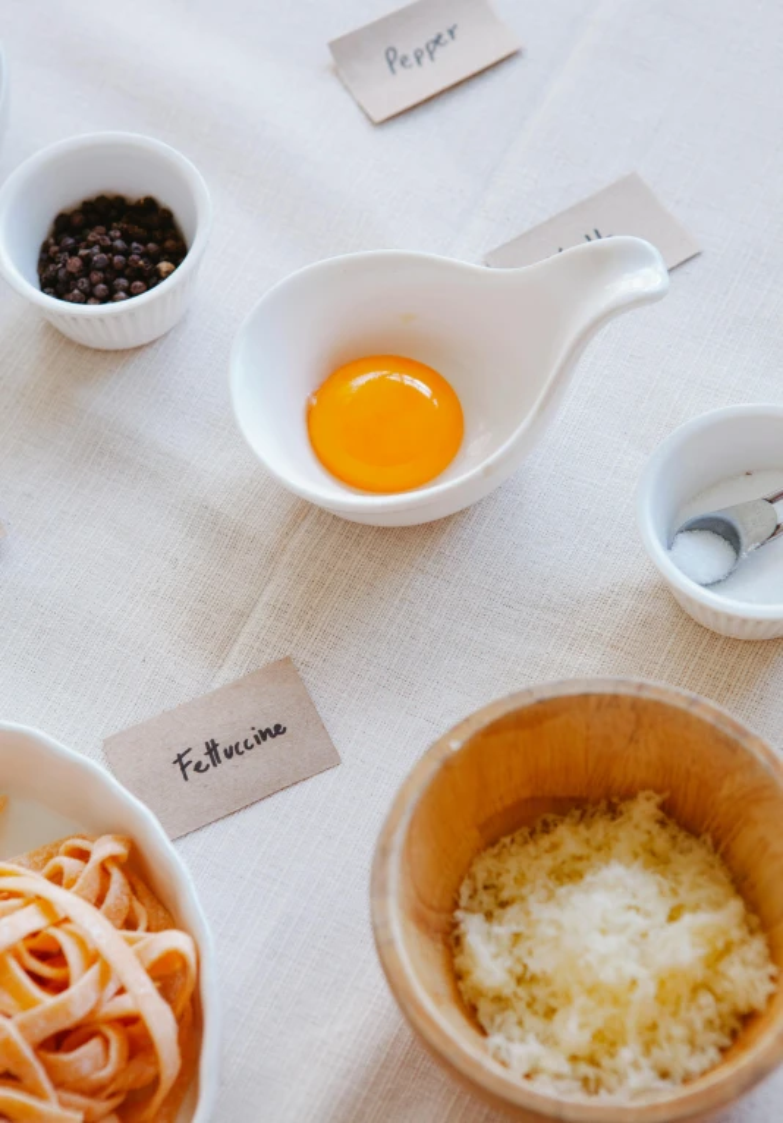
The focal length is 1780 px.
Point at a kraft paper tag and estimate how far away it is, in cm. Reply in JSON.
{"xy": [225, 749], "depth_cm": 45.6}
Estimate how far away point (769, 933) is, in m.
0.395
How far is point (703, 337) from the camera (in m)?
0.486
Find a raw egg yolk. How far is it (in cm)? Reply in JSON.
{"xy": [384, 424], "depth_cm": 46.4}
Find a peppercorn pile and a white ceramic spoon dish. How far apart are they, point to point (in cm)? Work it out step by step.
Peppercorn pile: at (110, 251), depth ≈ 48.2 cm
White ceramic spoon dish: at (445, 334), depth ≈ 47.3 cm
Gap across the image ≈ 9.3 cm
Depth gap = 48.2 − 47.3 = 0.9 cm
Total distance = √(gap across the image² + depth gap²) = √(9.3² + 0.9²) = 9.3 cm
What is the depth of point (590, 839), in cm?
41.1
